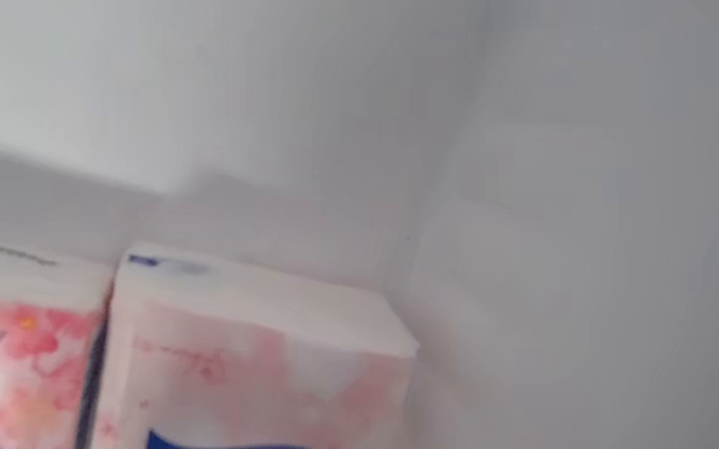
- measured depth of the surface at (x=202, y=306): 100 mm
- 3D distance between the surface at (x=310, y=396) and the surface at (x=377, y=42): 65 mm
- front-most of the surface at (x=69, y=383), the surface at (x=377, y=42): the surface at (x=69, y=383)
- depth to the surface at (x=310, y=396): 105 mm
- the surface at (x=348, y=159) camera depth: 129 mm
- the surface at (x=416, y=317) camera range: 137 mm
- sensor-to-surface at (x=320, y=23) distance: 122 mm
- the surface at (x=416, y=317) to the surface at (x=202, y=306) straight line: 53 mm
